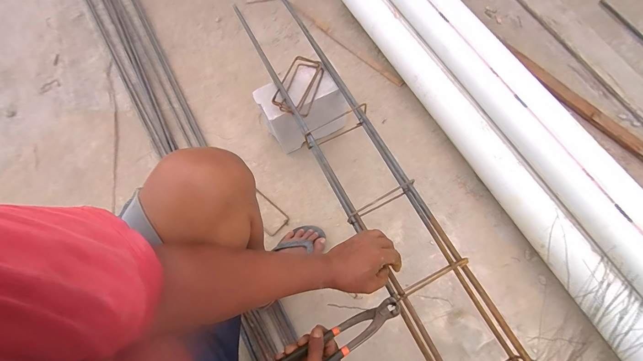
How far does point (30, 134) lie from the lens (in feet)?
3.339

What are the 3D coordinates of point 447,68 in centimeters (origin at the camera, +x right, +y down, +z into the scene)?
(36.2, -32.0, 83.0)

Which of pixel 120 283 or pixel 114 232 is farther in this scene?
pixel 114 232

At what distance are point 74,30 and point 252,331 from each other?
4.565ft

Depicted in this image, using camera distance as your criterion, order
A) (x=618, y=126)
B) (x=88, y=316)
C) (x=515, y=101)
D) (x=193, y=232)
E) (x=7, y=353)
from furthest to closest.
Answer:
(x=618, y=126)
(x=515, y=101)
(x=193, y=232)
(x=88, y=316)
(x=7, y=353)

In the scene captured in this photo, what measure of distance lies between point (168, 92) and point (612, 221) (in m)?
1.276

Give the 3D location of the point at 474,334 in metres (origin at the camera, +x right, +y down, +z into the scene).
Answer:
(0.346, 0.350, 0.657)

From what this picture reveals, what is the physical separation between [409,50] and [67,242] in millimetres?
879

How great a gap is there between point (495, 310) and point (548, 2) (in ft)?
3.718

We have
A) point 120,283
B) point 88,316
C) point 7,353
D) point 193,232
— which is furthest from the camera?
point 193,232

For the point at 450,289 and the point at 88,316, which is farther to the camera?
the point at 450,289

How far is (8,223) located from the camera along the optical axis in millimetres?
184

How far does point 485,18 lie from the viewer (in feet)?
3.365

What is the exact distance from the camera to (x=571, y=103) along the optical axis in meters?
0.888

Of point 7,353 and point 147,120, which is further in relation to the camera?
point 147,120

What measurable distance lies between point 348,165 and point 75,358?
0.715 metres

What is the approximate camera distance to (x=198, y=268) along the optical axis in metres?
0.318

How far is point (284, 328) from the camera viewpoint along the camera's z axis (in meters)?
0.718

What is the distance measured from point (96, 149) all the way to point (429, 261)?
1.082 m

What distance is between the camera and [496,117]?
746mm

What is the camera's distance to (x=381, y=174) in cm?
84.6

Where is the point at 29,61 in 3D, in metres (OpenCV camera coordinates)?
(-1.127, -0.461, 1.118)

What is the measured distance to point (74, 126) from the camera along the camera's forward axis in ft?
3.274
